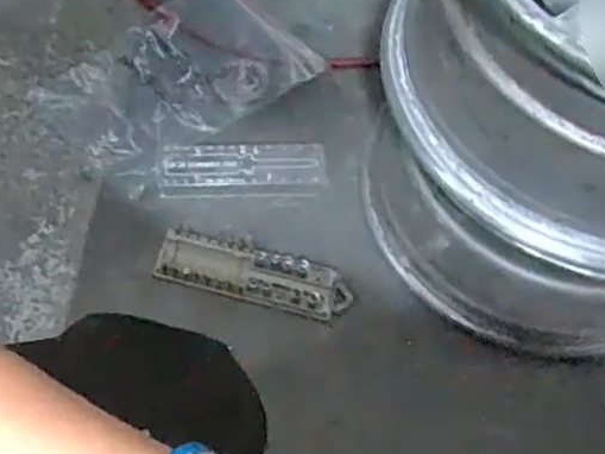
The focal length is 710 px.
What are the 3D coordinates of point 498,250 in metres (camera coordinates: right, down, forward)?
(0.181, 0.021, 0.668)

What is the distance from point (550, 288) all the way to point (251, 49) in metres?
0.478

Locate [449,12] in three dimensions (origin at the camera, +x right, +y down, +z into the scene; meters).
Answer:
(0.118, -0.172, 0.574)

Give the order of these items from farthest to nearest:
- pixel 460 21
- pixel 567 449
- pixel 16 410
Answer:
pixel 567 449 → pixel 460 21 → pixel 16 410

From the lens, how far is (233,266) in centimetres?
73.9

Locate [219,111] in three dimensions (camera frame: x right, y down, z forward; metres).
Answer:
(-0.097, -0.135, 0.820)

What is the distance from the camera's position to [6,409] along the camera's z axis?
0.257 m

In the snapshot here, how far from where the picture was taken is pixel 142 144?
2.708 ft

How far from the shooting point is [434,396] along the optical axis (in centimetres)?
73.3

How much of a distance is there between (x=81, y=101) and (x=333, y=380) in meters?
0.453

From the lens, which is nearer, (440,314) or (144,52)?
(440,314)

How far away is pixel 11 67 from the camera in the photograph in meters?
0.883

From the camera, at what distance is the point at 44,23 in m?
0.890

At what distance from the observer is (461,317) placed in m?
0.737

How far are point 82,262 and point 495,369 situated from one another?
446 mm

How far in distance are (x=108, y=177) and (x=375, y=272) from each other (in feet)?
1.056

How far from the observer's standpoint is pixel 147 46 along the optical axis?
898 millimetres

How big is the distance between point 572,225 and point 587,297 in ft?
0.459

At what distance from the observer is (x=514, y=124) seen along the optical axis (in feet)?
1.728

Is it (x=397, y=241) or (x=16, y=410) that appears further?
(x=397, y=241)

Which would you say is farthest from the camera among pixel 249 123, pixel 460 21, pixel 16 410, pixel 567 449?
pixel 249 123

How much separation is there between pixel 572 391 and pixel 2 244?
616mm

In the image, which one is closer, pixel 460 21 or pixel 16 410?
pixel 16 410
